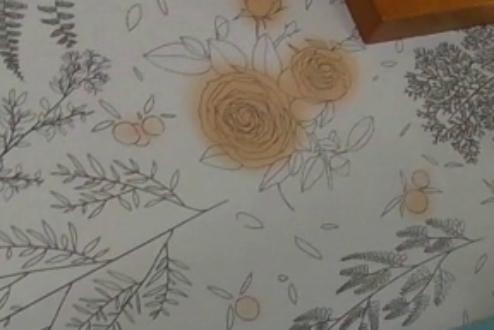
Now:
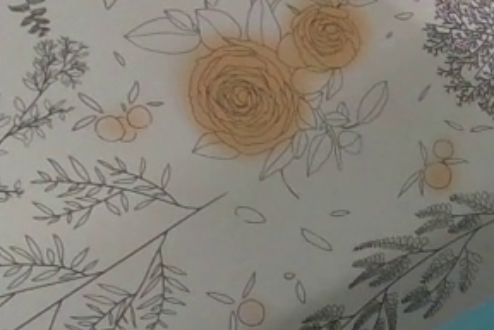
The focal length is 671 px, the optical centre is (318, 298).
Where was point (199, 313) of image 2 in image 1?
[200, 305]
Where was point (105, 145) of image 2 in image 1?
[121, 147]
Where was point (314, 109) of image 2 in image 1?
[309, 134]
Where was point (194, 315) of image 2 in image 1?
[195, 306]
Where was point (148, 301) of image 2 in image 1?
[153, 290]
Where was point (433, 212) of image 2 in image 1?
[411, 233]
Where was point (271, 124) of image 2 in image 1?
[271, 143]
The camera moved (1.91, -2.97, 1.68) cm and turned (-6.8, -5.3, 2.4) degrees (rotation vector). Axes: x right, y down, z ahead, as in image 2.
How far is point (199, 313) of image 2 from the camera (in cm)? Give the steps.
Match in image 1: (200, 305)
Lens distortion: small
Corrected for the turn = (200, 305) rotated by (6.8, 5.3, -2.4) degrees = (261, 229)
Disparity in y = 229 - 313 = -84 px
Pixels from centre = 229 - 298 = -69 px
Depth = (focal length * move down - pixels from centre * move ahead) / disparity = (671 * (-2.97) - (-69) * 1.68) / (-84) = (-1992.87 - (-115.92)) / (-84) = -1876.95 / (-84) = 22.3 cm
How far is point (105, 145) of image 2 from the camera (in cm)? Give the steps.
Match in image 1: (121, 147)
Lens distortion: small
Corrected for the turn = (121, 147) rotated by (6.8, 5.3, -2.4) degrees = (174, 73)
Disparity in y = 73 - 145 = -72 px
Pixels from centre = 73 - 298 = -225 px
Depth = (focal length * move down - pixels from centre * move ahead) / disparity = (671 * (-2.97) - (-225) * 1.68) / (-72) = (-1992.87 - (-378)) / (-72) = -1614.87 / (-72) = 22.4 cm
